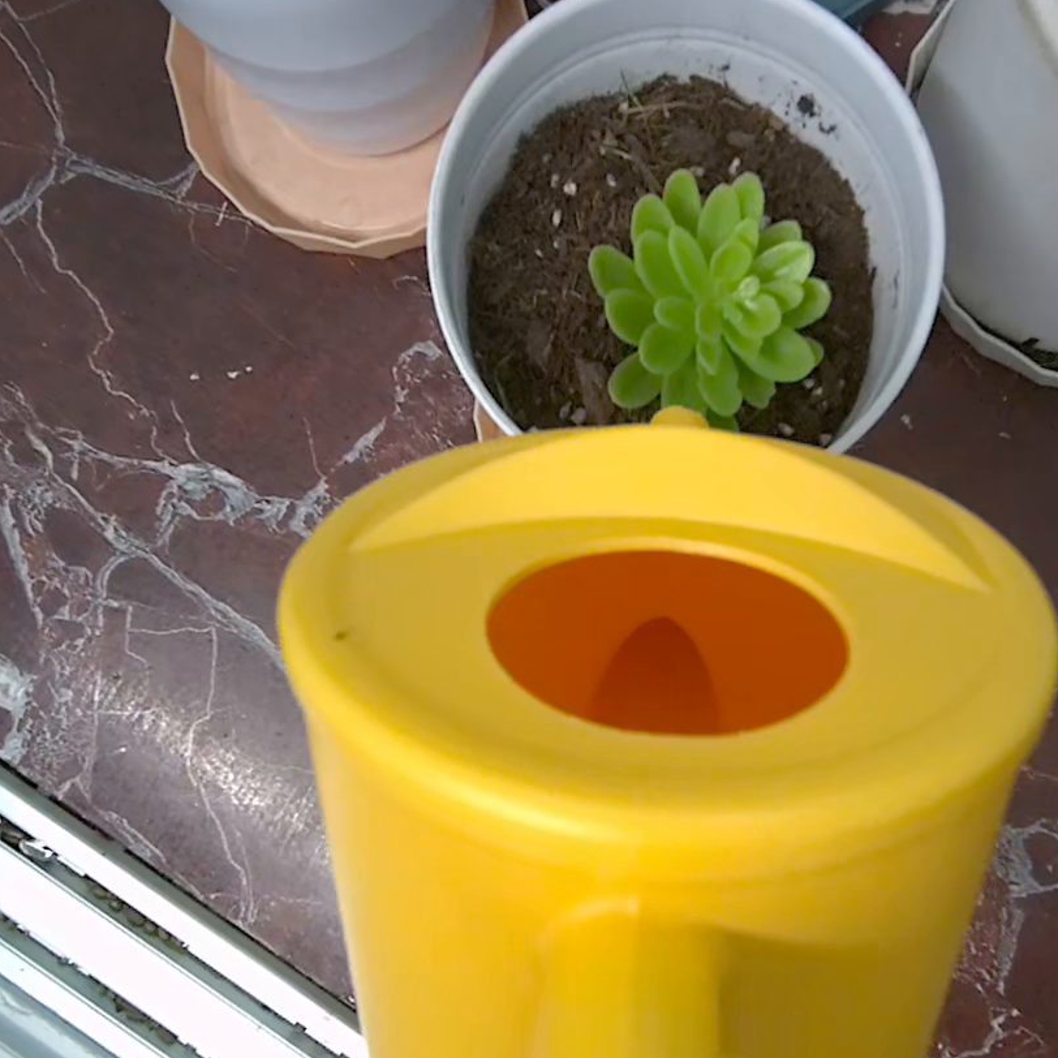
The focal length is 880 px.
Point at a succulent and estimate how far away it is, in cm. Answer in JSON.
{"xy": [719, 293], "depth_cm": 22.5}
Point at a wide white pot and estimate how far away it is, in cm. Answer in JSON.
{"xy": [641, 28], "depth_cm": 23.6}
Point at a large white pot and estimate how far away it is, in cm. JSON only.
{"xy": [345, 16], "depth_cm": 24.9}
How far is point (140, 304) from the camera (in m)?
0.347
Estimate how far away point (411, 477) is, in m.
0.125
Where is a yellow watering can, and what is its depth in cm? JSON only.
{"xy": [632, 890], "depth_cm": 7.6}
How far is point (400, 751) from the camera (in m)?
0.079
